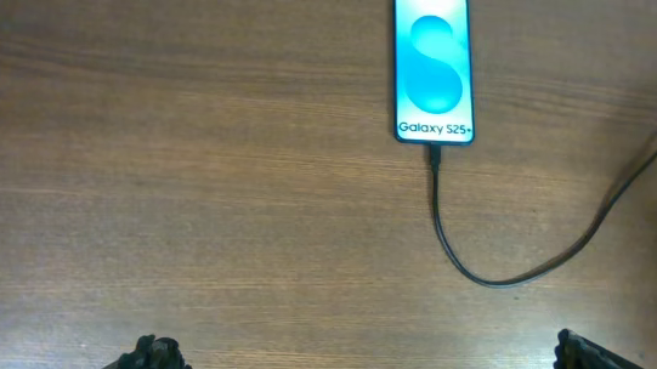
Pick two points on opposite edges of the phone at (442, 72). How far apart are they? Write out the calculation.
Real span ~ 7.5 cm
Opposite edges: (395, 73), (472, 72)
Span in the image = sqrt((472 - 395)**2 + (73 - 72)**2) = 77 px
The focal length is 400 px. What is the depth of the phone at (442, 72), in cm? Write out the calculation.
Depth = focal length * real span / span in the image = 400 * 7.5 / 77 = 39.0 cm
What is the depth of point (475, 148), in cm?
37.7
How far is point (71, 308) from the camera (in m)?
0.302
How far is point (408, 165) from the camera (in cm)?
36.4
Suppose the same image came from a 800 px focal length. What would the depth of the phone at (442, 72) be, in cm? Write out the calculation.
Depth = focal length * real span / span in the image = 800 * 7.5 / 77 = 77.9 cm
